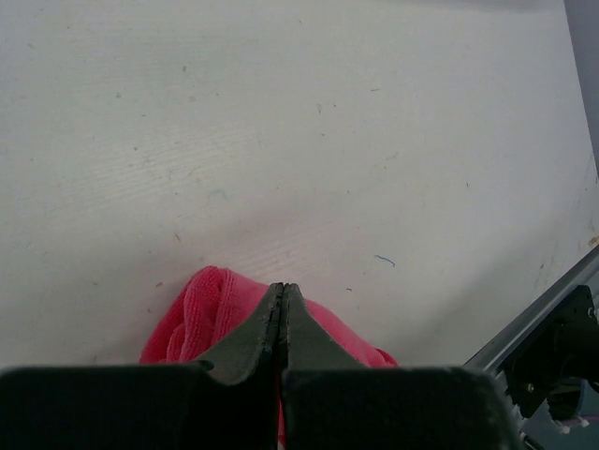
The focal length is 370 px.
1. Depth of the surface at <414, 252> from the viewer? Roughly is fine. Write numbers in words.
Three hundred twenty-five millimetres.
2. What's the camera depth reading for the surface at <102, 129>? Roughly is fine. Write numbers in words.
Two hundred two millimetres.
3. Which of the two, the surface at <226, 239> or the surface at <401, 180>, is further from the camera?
The surface at <401, 180>.
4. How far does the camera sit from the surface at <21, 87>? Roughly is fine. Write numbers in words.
One hundred eighty-four millimetres.
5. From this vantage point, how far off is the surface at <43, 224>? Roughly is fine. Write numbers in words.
One hundred eighty-six millimetres.
